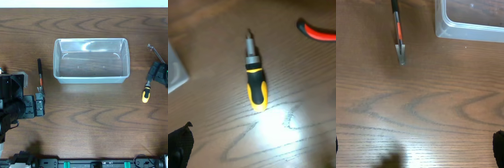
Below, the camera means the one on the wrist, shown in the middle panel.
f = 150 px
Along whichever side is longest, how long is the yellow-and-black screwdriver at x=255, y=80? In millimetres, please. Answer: It measures roughly 116 millimetres.
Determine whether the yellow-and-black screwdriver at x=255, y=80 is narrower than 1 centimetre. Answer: no
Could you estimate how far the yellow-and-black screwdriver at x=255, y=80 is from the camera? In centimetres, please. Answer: 22 centimetres or so.
